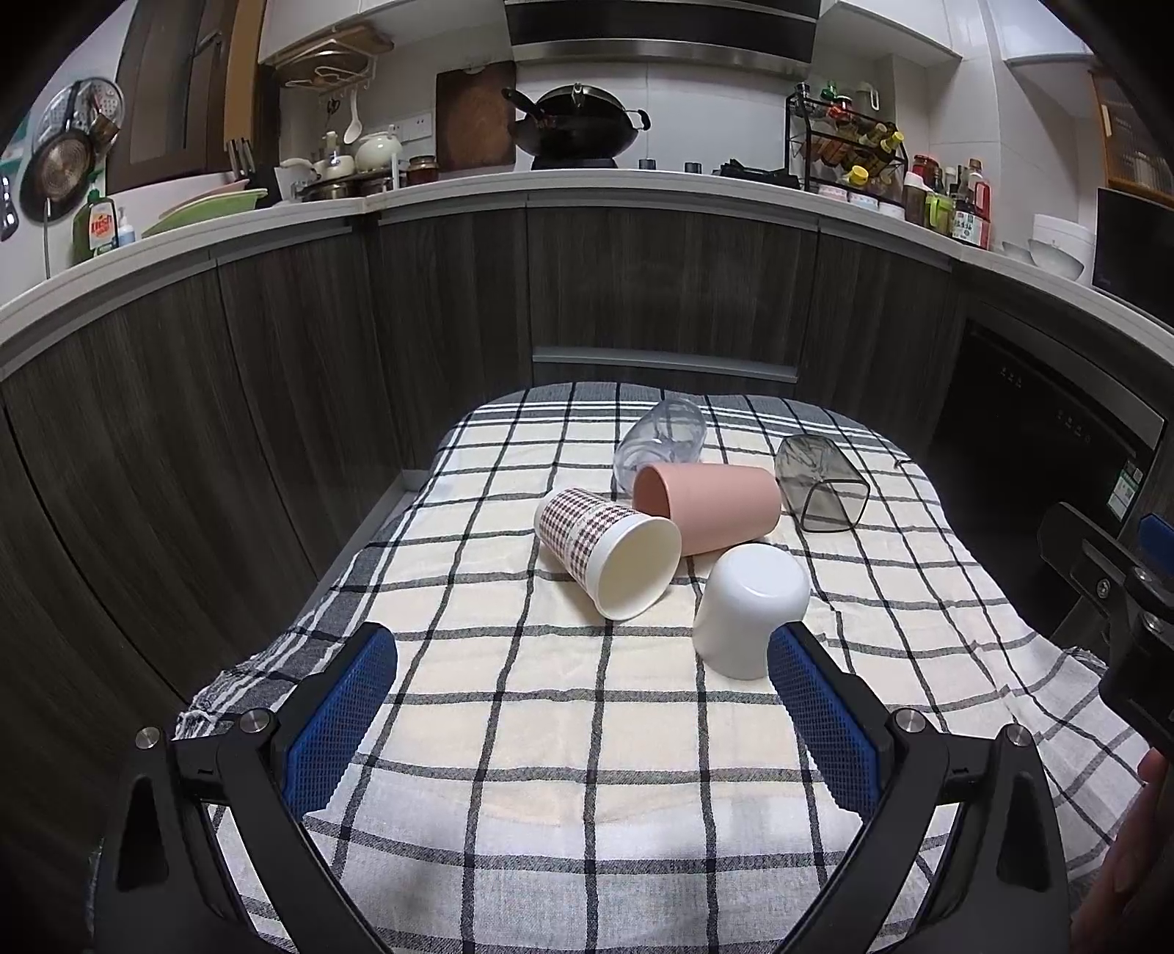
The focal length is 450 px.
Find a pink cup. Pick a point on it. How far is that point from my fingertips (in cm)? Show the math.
Where the fingertips would meet: pixel (581, 615), depth ≈ 13.1 cm
Pink cup: pixel (707, 506), depth ≈ 31.0 cm
Ahead = object depth − fingertip depth = 31.0 − 13.1 = 17.9 cm
Right of the fingertips ≈ 8.9 cm
Down from the fingertips ≈ -2.9 cm
Total distance = √(ahead² + right² + down²) = √(17.9² + 8.9² + (-2.9)²) = 20.2 cm
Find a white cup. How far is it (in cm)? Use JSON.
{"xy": [748, 610], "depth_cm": 22.9}
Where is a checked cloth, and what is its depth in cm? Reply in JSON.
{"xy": [513, 697], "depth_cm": 24.2}
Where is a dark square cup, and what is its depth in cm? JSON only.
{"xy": [822, 480], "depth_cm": 34.1}
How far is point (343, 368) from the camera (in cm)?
84.1
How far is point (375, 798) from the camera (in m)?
0.18
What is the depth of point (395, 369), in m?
1.00
